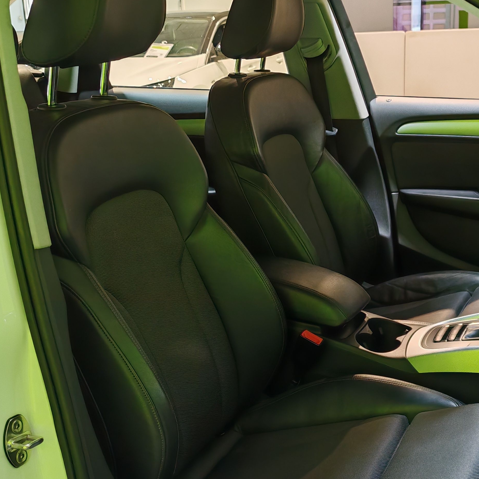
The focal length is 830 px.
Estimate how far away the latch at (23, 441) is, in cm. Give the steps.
Edge pixels: (8, 419), (33, 448)
True size ≈ 4.9 cm
Apparent size = √((33 - 8)² + (448 - 419)²) = 38 px
Depth = focal length × true size / apparent size = 830 × 4.9 / 38 = 107.0 cm
